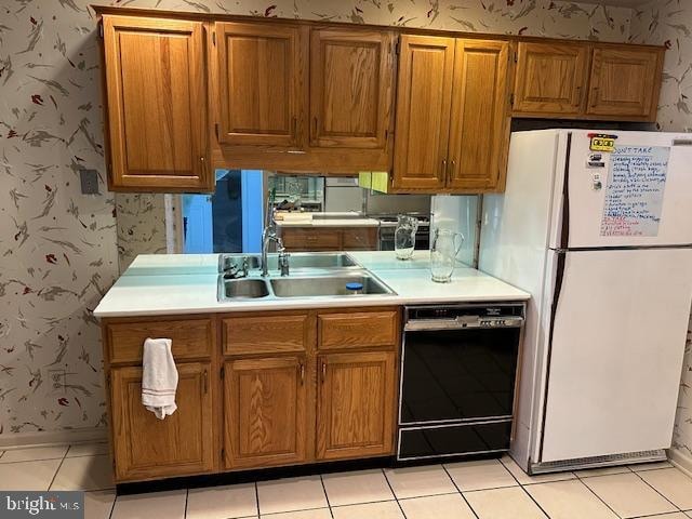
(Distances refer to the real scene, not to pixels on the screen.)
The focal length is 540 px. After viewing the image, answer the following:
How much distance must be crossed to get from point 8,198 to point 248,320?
1349mm

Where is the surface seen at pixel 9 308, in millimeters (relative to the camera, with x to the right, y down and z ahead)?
(-1676, 245, 2688)

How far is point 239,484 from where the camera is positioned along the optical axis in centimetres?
253

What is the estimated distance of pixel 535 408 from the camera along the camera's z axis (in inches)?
103

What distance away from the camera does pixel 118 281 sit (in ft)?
8.64

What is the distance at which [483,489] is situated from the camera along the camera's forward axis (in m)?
2.56

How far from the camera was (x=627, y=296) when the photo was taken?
256cm

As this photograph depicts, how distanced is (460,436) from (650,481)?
3.14ft

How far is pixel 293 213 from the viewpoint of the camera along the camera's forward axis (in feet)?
9.78

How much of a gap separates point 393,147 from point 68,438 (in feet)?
7.42

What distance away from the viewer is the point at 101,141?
264cm

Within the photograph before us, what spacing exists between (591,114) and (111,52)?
90.6 inches

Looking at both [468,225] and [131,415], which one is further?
[468,225]

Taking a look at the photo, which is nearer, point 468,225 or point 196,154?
point 196,154

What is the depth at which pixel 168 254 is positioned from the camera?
113 inches

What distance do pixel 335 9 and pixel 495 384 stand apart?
205 cm

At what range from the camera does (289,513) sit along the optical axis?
2344 mm

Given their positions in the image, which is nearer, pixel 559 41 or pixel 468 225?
pixel 559 41

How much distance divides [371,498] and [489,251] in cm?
144

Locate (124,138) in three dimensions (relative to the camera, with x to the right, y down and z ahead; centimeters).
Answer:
(-96, -52, 235)

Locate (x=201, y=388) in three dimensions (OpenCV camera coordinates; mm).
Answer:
(-629, 563, 2352)
